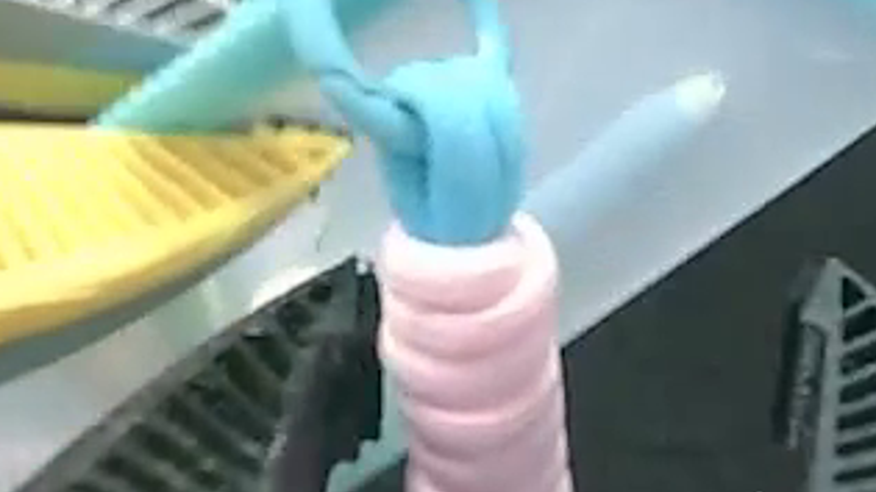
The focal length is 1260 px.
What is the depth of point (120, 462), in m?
0.101
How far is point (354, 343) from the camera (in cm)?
12.4
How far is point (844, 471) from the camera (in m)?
0.100
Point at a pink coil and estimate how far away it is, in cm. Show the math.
Pixel: (474, 384)
Opposite edges: (395, 391), (562, 381)
Apparent span = √((562 - 395)² + (391 - 381)²) = 167 px
Actual span ≈ 1.7 cm
Depth = focal length · actual span / apparent span = 1260 · 1.7 / 167 = 12.8 cm
